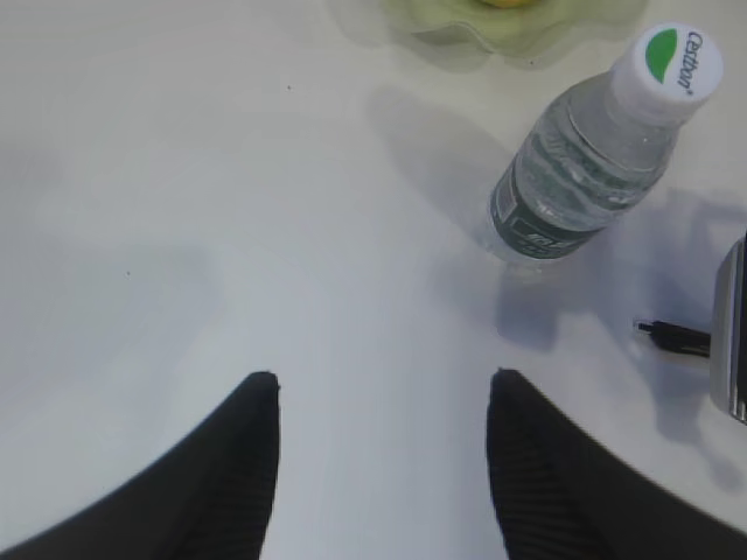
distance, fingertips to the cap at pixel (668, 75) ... 14.9 centimetres
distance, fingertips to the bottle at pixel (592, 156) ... 15.7 centimetres
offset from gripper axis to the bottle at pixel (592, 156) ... right: 8.4 centimetres and up: 2.9 centimetres
